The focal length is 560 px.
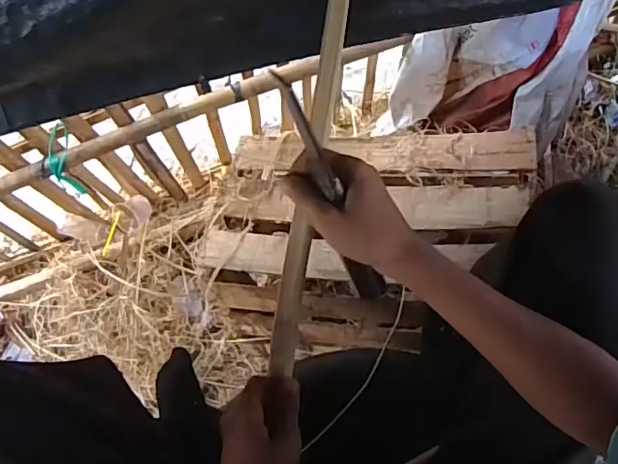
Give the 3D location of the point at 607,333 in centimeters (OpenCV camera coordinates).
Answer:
(24.1, 9.0, 40.8)

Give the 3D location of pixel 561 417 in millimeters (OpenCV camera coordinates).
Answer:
(198, 152, 397)

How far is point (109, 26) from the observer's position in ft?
2.13

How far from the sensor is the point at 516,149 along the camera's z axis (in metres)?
1.03

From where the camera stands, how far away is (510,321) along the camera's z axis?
39.6cm

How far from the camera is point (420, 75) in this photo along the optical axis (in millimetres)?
1159

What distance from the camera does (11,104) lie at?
30.34 inches

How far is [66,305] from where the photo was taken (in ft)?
4.33

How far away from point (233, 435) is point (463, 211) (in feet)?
2.27

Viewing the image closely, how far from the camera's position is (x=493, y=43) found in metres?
1.08

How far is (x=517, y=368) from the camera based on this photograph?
0.40m

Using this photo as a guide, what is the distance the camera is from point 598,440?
391mm

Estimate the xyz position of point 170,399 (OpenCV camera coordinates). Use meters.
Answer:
(-0.210, 0.265, 0.833)
